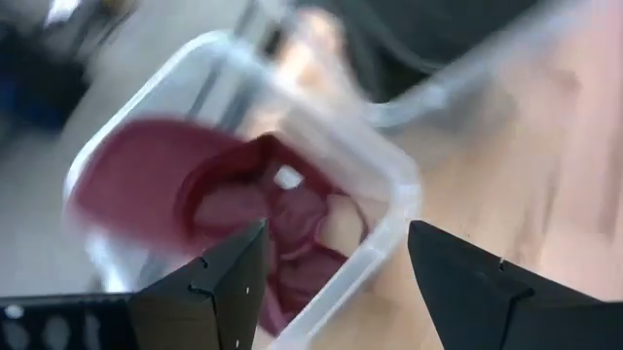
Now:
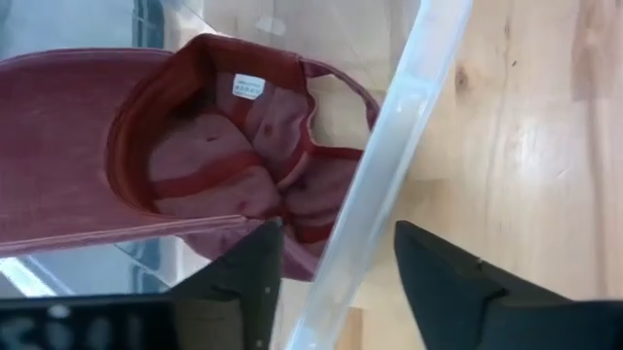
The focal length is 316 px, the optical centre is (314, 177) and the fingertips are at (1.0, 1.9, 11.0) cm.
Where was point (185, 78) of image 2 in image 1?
[248, 156]
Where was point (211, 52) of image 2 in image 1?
[273, 146]
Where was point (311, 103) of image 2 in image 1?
[326, 210]
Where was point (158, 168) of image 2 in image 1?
[202, 212]
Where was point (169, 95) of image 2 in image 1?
[233, 165]
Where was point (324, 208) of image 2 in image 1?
[304, 289]
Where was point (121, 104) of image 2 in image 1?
[199, 163]
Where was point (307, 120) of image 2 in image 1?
[318, 221]
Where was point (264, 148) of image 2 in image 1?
[279, 228]
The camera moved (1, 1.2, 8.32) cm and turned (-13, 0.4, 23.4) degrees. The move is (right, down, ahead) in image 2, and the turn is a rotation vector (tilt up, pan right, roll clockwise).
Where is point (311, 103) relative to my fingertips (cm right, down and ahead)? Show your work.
Match in image 1: (326, 210)
Lens distortion: small
Corrected for the turn = (326, 210) rotated by (13, -0.4, -23.4) degrees = (322, 133)
Parallax in y = 133 - 103 = 30 px
Pixels from centre = 133 - 177 = -44 px
Depth = (focal length * move down - pixels from centre * move ahead) / parallax = (316 * 1.2 - (-44) * 8.32) / 30 = (379.2 - (-366.08)) / 30 = 745.28 / 30 = 24.8 cm
Right of the camera = (x - centre x) * depth / focal length = (311 - 314) * 24.8 / 316 = -0.2 cm
Down from the camera = (y - centre y) * depth / focal length = (103 - 177) * 24.8 / 316 = -5.8 cm
Offset = (right, down, depth) - fingertips = (-0.2, -5.8, 24.8) - (1.0, 1.9, 11.0) = (-1.2, -7.7, 13.8) cm
Between the fingers? no
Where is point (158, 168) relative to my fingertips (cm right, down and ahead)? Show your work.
Match in image 1: (202, 212)
Lens distortion: small
Corrected for the turn = (202, 212) rotated by (13, -0.4, -23.4) degrees = (210, 184)
Parallax in x = 210 - 158 = 52 px
Pixels from centre = 210 - 314 = -104 px
Depth = (focal length * move right - pixels from centre * move ahead) / parallax = (316 * 1 - (-104) * 8.32) / 52 = (316 - (-865.28)) / 52 = 1181.28 / 52 = 22.7 cm
Right of the camera = (x - centre x) * depth / focal length = (158 - 314) * 22.7 / 316 = -11.2 cm
Down from the camera = (y - centre y) * depth / focal length = (168 - 177) * 22.7 / 316 = -0.6 cm
Offset = (right, down, depth) - fingertips = (-11.2, -0.6, 22.7) - (1.0, 1.9, 11.0) = (-12.2, -2.5, 11.7) cm
Between the fingers? no
